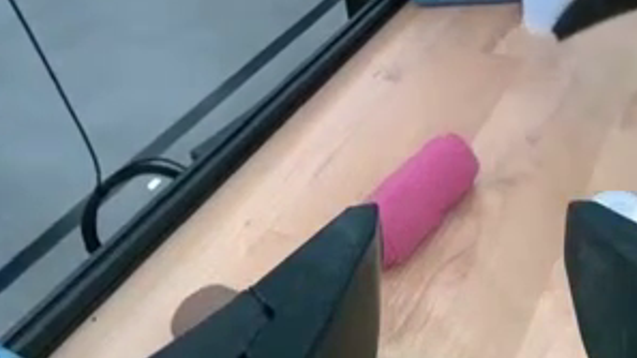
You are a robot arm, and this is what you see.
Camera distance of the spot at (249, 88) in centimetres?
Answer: about 234.2 cm
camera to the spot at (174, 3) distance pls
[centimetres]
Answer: about 298.9 cm
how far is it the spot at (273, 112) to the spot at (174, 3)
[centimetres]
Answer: about 256.2 cm
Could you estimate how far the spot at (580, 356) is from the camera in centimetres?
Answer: about 37.2 cm
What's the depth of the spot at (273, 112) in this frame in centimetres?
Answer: about 58.9 cm
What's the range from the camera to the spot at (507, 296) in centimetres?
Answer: about 41.4 cm
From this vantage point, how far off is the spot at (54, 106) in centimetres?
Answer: about 249.8 cm
